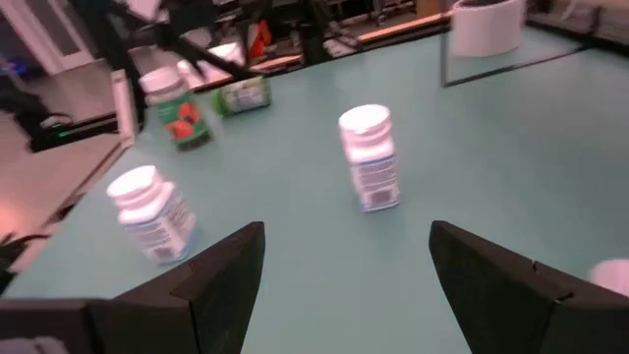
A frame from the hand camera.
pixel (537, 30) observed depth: 514 mm
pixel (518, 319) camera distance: 66 mm
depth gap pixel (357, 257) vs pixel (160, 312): 202 mm
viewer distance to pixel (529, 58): 445 mm
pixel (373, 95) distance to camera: 468 mm
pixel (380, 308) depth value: 214 mm
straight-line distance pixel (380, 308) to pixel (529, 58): 431 mm
